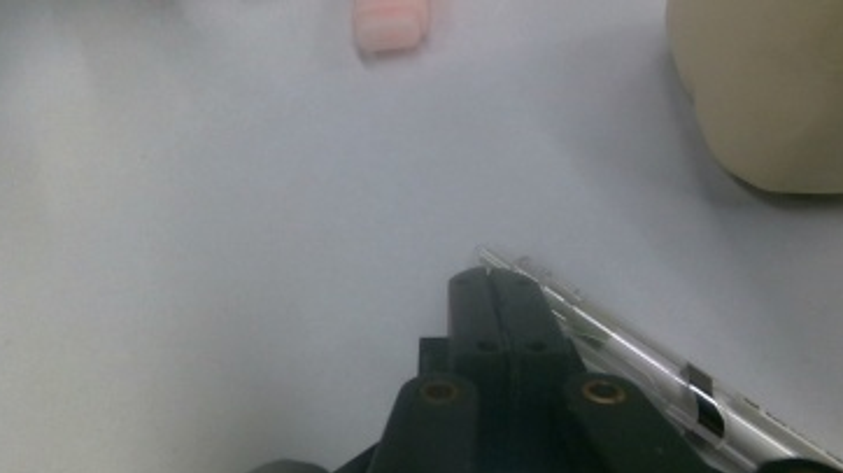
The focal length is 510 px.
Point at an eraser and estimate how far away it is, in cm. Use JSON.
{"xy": [387, 31], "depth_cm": 16.6}
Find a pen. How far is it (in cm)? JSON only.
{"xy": [737, 436], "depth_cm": 8.3}
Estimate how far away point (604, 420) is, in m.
0.064
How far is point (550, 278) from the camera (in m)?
0.128
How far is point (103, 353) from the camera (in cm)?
13.6
